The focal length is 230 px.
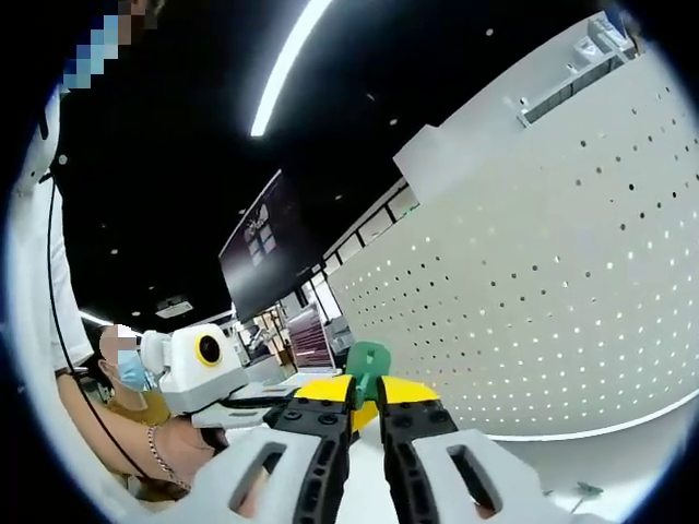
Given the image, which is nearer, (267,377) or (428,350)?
(428,350)

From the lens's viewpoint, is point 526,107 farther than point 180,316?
No

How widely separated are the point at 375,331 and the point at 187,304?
558.9cm

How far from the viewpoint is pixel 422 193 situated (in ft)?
9.098

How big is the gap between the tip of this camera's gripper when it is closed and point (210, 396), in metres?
0.138

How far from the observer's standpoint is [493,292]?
220 mm

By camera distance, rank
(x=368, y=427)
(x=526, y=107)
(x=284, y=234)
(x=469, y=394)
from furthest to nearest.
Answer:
(x=526, y=107) > (x=284, y=234) > (x=368, y=427) > (x=469, y=394)

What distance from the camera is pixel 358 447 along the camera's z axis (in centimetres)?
40.0

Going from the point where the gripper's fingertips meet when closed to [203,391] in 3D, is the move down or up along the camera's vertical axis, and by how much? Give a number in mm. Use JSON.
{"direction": "down", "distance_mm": 39}

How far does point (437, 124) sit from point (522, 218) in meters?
3.061

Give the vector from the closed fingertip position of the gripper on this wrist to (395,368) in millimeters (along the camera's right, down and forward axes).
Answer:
(48, 126, 260)

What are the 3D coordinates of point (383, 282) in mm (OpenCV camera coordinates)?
(32, 21, 349)

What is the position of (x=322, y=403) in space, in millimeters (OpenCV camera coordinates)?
(-15, 50, 74)

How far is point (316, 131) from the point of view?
2.315 meters

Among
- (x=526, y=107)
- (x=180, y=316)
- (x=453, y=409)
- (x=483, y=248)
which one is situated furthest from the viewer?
(x=180, y=316)

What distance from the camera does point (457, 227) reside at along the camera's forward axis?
23.3 cm

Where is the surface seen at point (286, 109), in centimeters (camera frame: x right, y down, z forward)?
(-77.8, -162.1, 186.3)

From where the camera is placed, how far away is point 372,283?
1.211 ft

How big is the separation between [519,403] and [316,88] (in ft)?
8.509

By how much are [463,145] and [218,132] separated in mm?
2650

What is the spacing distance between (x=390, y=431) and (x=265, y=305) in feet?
2.674

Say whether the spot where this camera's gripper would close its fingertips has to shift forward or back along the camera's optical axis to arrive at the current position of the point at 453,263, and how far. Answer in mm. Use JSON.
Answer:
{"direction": "forward", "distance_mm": 122}

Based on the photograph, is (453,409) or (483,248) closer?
(483,248)

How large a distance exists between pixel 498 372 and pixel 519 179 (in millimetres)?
224

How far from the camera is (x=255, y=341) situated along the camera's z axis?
4.271 metres

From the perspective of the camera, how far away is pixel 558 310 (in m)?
0.164

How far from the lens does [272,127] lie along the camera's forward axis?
1990mm
